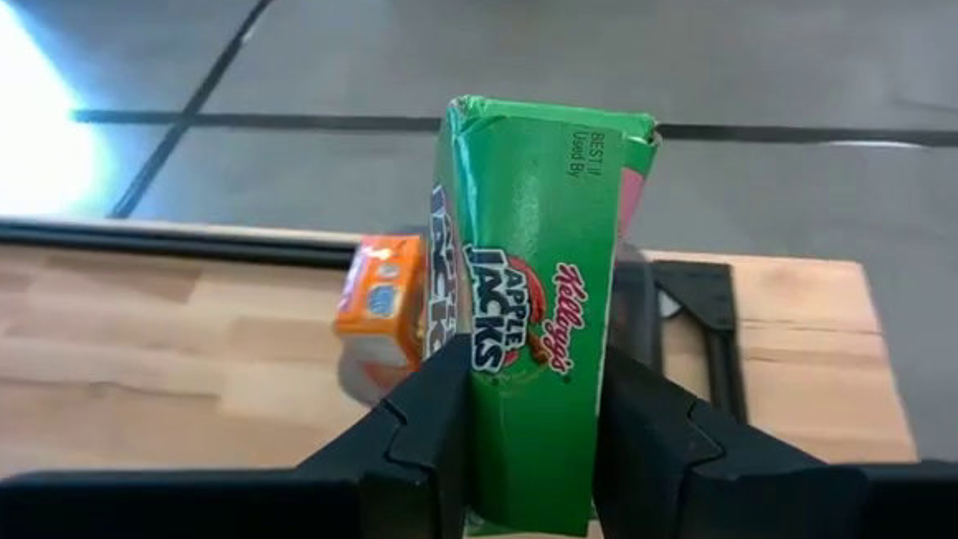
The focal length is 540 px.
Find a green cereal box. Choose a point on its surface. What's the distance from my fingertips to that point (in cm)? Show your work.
Where the fingertips would meet: at (534, 360), depth ~ 10.9 cm
Green cereal box: at (535, 159), depth ~ 8.4 cm
Forward = object depth - fingertip depth = 8.4 - 10.9 = -2.5 cm
Right of the fingertips ~ -0.2 cm
Down from the fingertips ~ -3.5 cm
Distance = sqrt(forward**2 + right**2 + down**2) = sqrt((-2.5)**2 + (-0.2)**2 + (-3.5)**2) = 4.3 cm
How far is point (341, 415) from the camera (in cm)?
41.3
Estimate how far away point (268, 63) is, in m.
2.14
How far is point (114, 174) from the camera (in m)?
1.86
